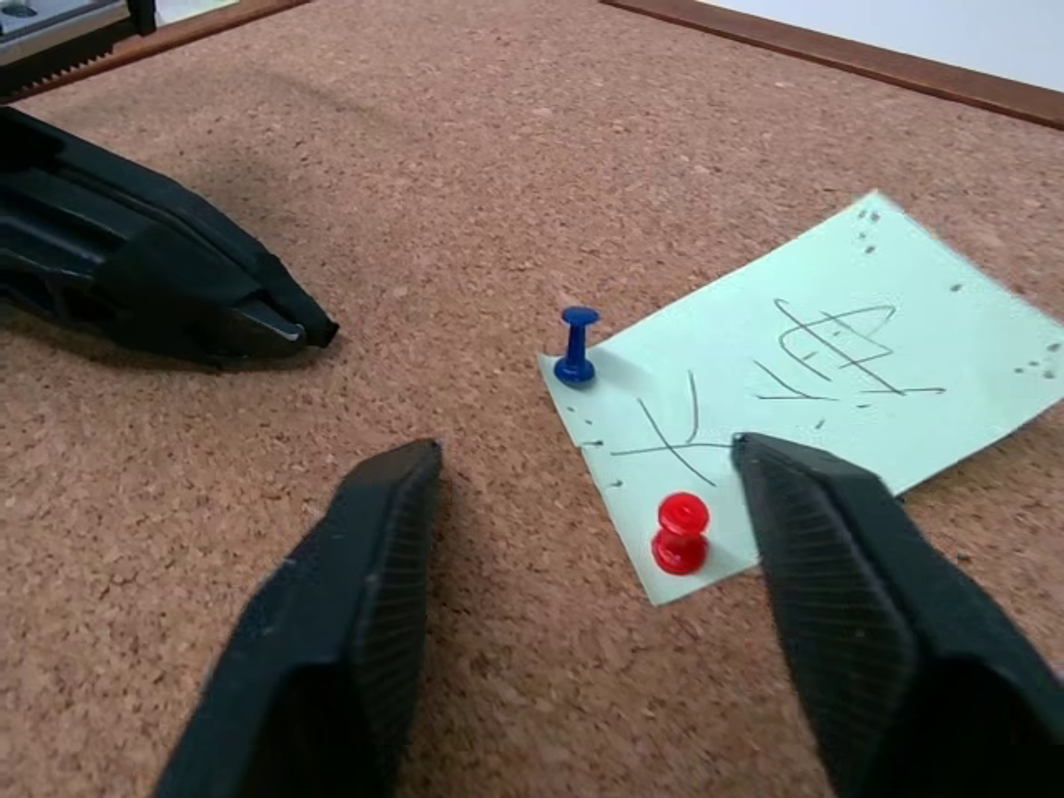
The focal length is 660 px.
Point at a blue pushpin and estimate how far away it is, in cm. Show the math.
Pixel: (574, 369)
Edges: (573, 386), (579, 307)
Span in pixels = sqrt((579 - 573)**2 + (386 - 307)**2) = 79 px
Physical span ~ 1.4 cm
Distance from the camera = focal length * physical span / span in pixels = 660 * 1.4 / 79 = 11.7 cm
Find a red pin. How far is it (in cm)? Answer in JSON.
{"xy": [682, 547], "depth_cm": 9.4}
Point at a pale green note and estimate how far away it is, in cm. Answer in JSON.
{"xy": [862, 344], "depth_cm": 11.9}
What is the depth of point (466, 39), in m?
0.230
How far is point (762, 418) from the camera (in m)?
0.113
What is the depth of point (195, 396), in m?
0.122
